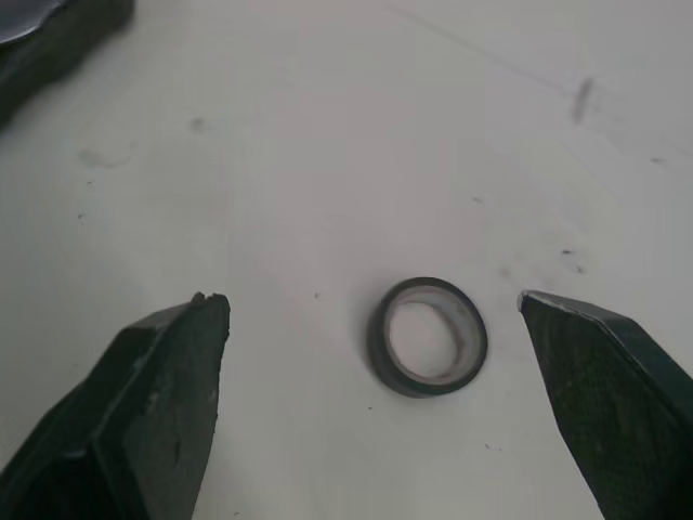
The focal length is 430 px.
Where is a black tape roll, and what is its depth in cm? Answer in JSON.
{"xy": [434, 293], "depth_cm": 19.0}
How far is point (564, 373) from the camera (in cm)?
8.2
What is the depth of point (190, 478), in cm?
7.1
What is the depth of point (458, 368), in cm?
17.8
